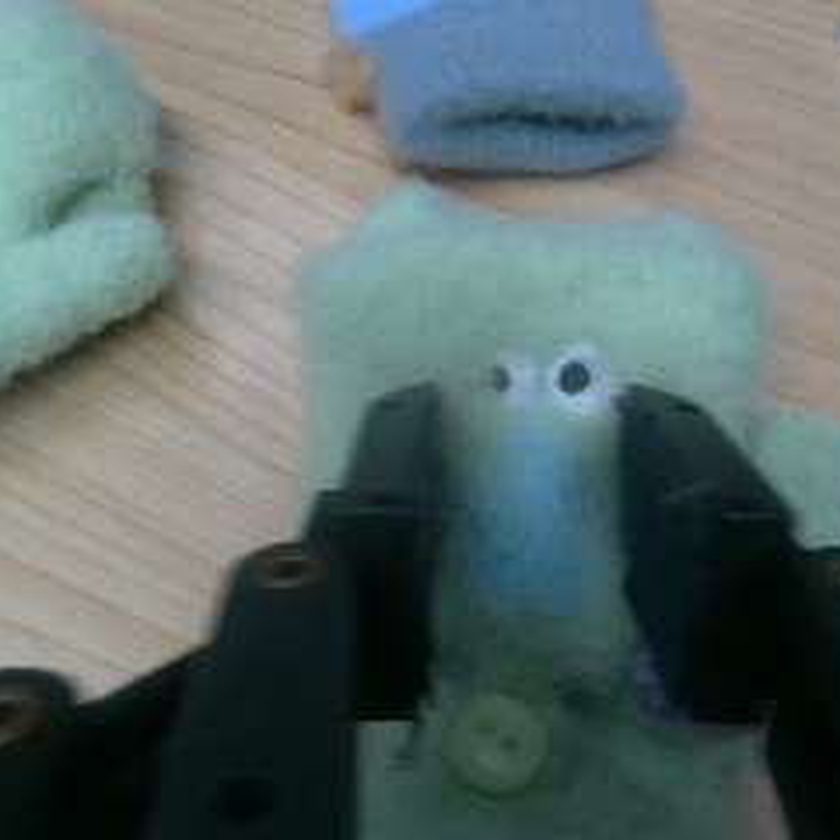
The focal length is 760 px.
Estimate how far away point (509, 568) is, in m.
0.087
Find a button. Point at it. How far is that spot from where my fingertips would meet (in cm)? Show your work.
Where the fingertips would meet: at (513, 463), depth ≈ 11.2 cm
Button: at (495, 729), depth ≈ 8.0 cm
Ahead = object depth - fingertip depth = 8.0 - 11.2 = -3.2 cm
Right of the fingertips ≈ -0.4 cm
Down from the fingertips ≈ 2.6 cm
Distance = √(ahead² + right² + down²) = √((-3.2)² + (-0.4)² + 2.6²) = 4.1 cm
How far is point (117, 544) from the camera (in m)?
0.117
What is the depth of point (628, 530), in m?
0.085
